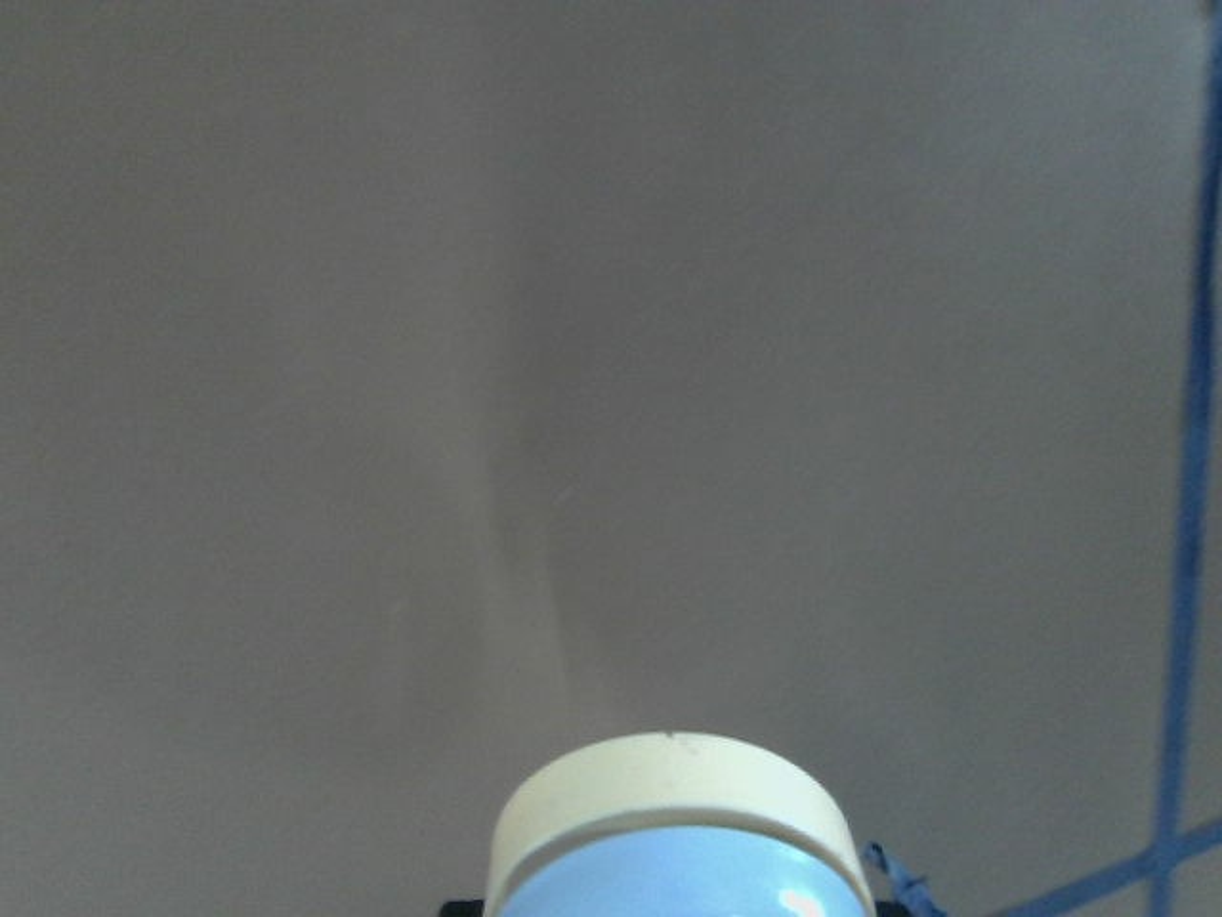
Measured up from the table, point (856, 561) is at 0 centimeters.
